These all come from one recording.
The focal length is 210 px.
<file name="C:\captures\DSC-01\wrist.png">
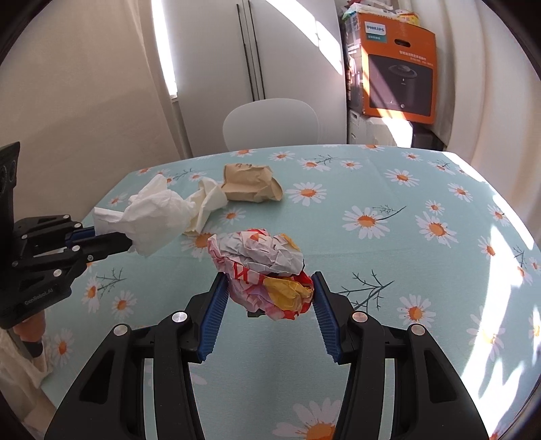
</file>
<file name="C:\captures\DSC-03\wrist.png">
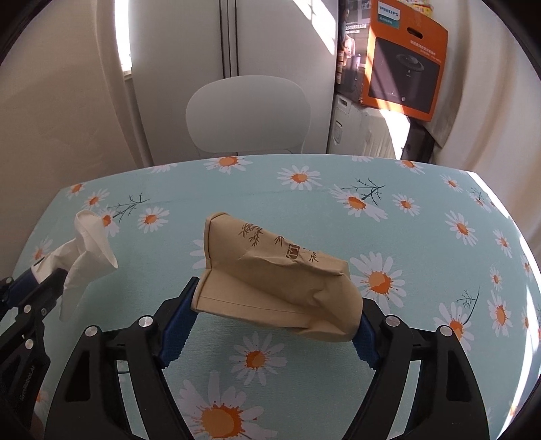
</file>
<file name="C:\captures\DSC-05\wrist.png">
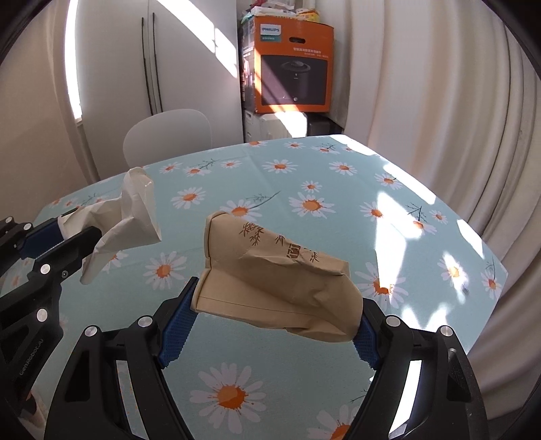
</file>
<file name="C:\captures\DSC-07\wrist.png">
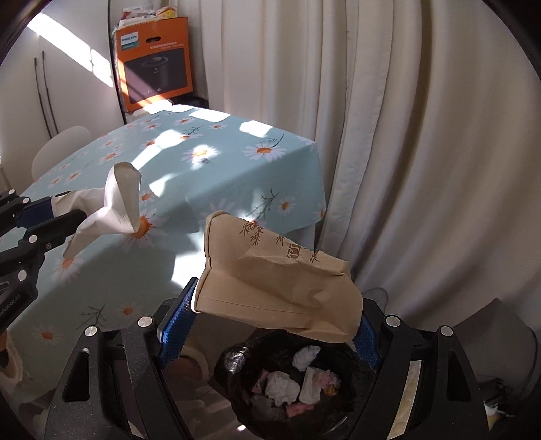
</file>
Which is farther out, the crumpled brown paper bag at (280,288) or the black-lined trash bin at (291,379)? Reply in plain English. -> That's the black-lined trash bin.
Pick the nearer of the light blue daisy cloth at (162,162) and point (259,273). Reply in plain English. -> Point (259,273), it seems.
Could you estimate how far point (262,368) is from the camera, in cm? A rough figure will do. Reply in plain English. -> 41 cm, roughly.
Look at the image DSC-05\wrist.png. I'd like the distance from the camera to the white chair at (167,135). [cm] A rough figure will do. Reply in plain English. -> It's about 74 cm away.
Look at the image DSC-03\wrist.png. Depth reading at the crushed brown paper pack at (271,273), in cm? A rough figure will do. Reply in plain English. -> Somewhere near 9 cm.
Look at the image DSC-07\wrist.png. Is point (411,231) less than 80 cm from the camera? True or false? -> true
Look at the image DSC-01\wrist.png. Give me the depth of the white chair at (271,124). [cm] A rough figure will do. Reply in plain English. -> It's roughly 78 cm from the lens.
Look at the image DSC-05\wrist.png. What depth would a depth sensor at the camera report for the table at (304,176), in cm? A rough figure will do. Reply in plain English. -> 37 cm or so.
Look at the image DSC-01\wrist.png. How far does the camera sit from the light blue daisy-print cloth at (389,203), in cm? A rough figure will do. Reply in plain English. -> The light blue daisy-print cloth at (389,203) sits about 26 cm away.
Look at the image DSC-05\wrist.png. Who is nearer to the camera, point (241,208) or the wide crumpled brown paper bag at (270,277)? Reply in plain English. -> The wide crumpled brown paper bag at (270,277) is in front.
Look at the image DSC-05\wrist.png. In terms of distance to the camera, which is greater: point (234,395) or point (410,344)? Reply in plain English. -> Farther: point (234,395)
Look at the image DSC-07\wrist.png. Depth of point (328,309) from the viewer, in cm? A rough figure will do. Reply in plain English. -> Close to 9 cm.
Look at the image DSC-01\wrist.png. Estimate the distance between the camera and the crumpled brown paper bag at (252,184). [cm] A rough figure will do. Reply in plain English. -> Maybe 28 cm.
